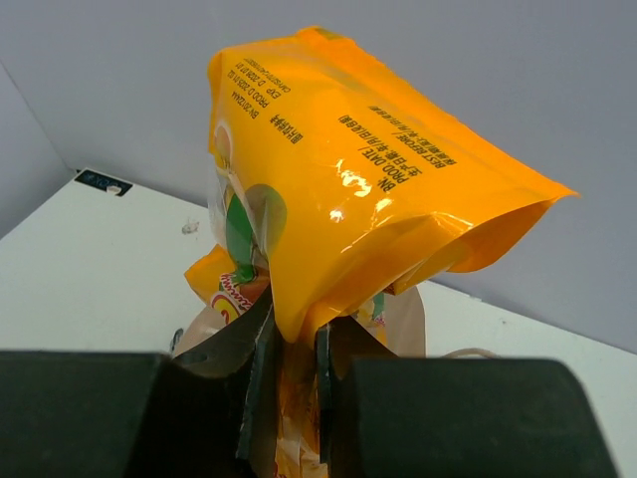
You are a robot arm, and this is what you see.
Q1. camera to the orange snack bag @ column 348, row 190 distance pls
A1. 98 millimeters or so.

Q2. For my depth test, please say which of point column 91, row 242 and point column 277, row 328 is the farther object.
A2. Point column 91, row 242 is the more distant one.

Q3. I need the depth offset of point column 29, row 195 relative to point column 422, row 148, please.
A3. Point column 29, row 195 is farther by 586 millimeters.

Q4. Let me check the distance from the orange snack bag @ column 348, row 190 to point column 29, row 195.
A4. About 795 millimeters apart.

Q5. how far away is point column 148, row 153 from point column 277, row 328
A5. Estimated: 626 millimeters.

Q6. In terms of depth, which comes first from the camera: point column 469, row 174 or point column 148, row 153?
A6. The nearer one is point column 469, row 174.

Q7. What is the depth value of point column 173, row 242?
A7. Close to 631 millimeters.

